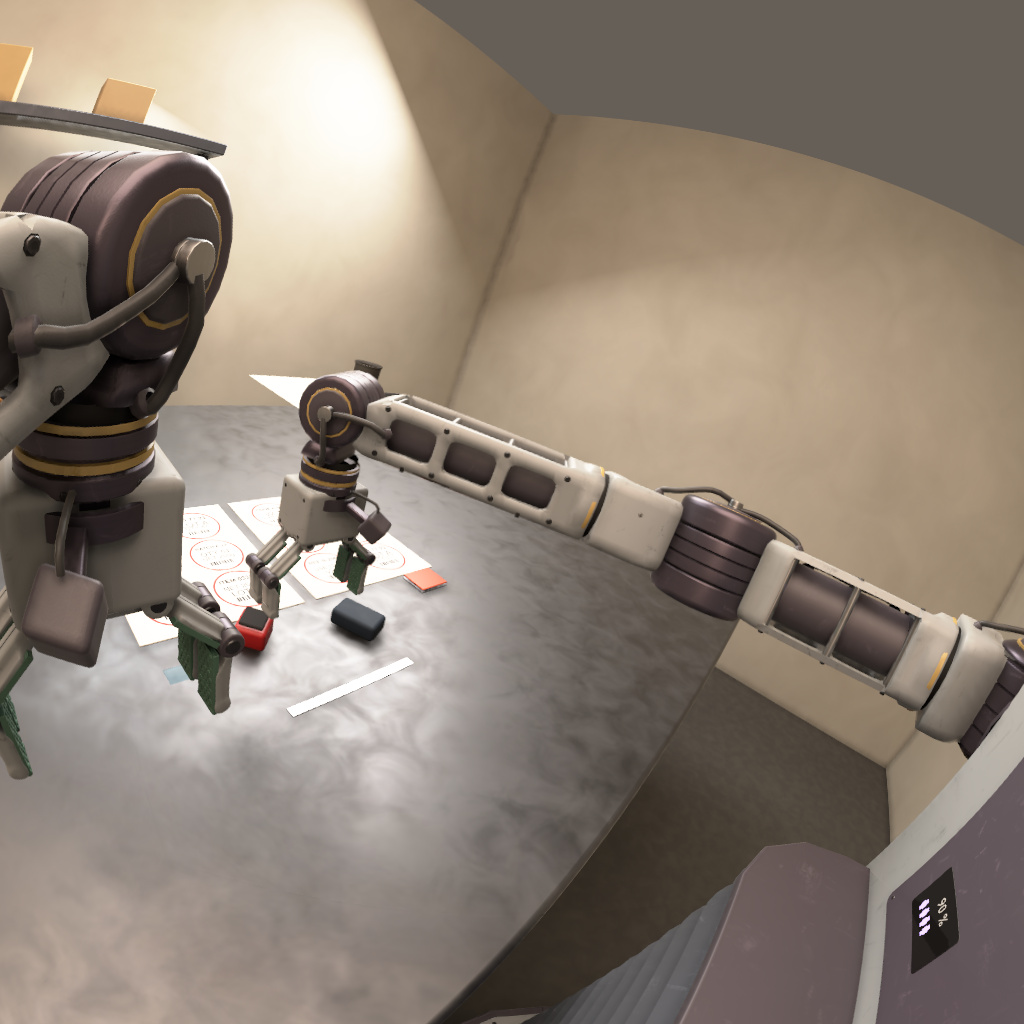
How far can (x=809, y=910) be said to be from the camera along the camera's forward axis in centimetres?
24.0

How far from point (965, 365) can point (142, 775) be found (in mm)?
2907

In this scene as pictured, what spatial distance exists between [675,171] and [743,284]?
778mm

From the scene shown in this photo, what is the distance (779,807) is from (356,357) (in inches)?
113.69

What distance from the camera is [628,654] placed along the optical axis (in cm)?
87.8

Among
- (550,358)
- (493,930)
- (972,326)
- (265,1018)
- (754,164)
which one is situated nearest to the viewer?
(265,1018)

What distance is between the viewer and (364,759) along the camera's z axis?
49.5 cm

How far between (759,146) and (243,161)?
2.479 metres

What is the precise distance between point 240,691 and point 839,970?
0.624m

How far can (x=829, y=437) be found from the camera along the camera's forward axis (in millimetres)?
2082

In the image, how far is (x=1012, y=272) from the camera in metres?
1.392

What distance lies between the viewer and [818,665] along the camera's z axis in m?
2.199

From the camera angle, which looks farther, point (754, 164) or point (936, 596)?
point (754, 164)

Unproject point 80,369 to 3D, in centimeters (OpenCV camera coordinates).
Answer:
(-12.6, -4.1, 10.8)

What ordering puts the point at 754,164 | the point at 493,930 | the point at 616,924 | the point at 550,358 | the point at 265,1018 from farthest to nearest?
1. the point at 550,358
2. the point at 754,164
3. the point at 616,924
4. the point at 493,930
5. the point at 265,1018

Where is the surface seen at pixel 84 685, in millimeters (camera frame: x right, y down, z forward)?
(-468, 190, 401)

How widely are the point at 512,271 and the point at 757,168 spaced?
1.587m

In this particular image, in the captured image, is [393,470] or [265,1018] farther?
[393,470]

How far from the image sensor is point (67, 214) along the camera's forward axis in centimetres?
9.1

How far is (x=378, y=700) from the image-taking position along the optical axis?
586 millimetres

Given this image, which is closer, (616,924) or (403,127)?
(616,924)

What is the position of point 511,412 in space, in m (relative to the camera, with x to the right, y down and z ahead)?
(-0.003, -0.601, 3.059)

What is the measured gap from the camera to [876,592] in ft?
1.185
